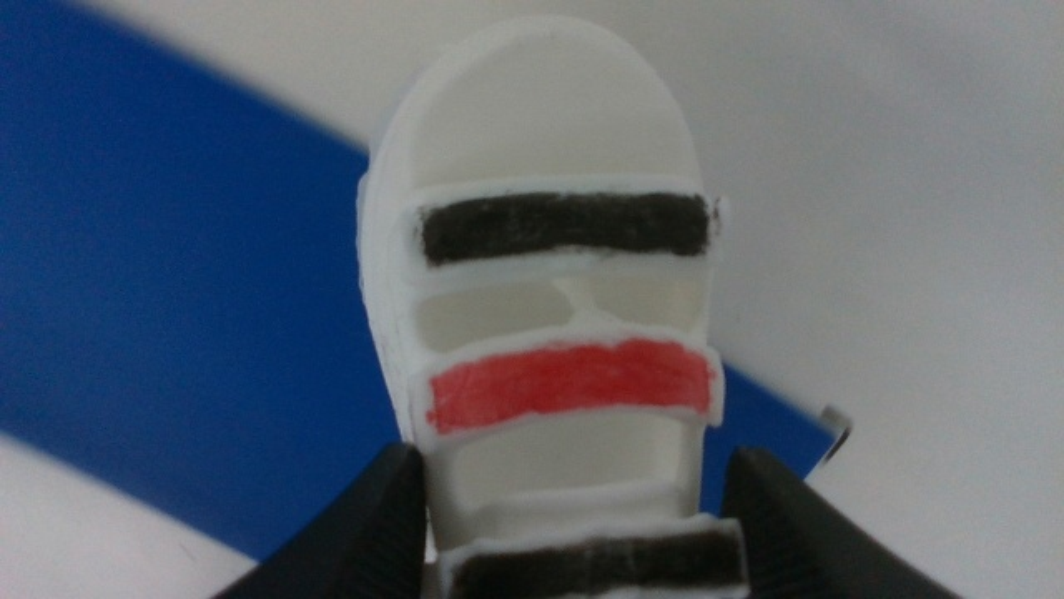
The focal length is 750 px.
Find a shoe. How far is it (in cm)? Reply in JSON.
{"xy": [549, 335], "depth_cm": 9.9}
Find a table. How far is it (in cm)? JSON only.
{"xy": [898, 200], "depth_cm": 16.8}
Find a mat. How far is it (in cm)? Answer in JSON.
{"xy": [168, 335], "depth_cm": 17.3}
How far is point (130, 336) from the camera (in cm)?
17.3
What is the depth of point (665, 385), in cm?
10.2
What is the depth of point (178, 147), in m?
0.163
